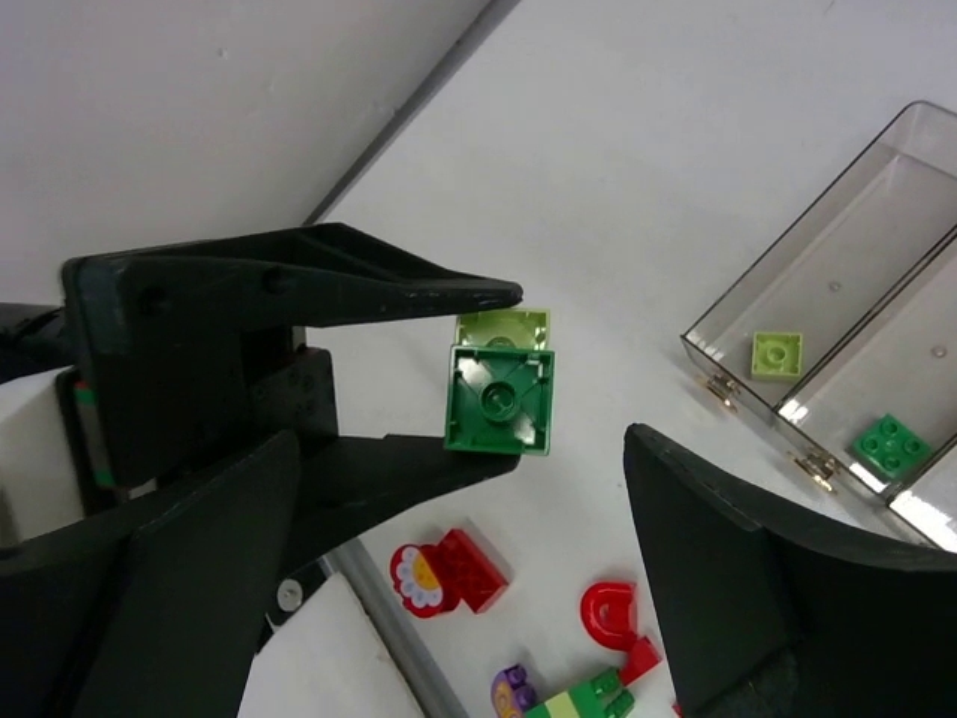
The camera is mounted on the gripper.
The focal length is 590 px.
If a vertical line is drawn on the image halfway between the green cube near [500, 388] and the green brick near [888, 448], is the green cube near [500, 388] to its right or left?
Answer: left
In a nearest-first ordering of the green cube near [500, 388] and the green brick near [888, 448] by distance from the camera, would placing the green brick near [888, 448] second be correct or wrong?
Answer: correct
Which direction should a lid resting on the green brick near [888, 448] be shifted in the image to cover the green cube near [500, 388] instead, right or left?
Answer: left
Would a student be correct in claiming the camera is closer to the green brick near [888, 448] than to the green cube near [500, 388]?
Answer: no
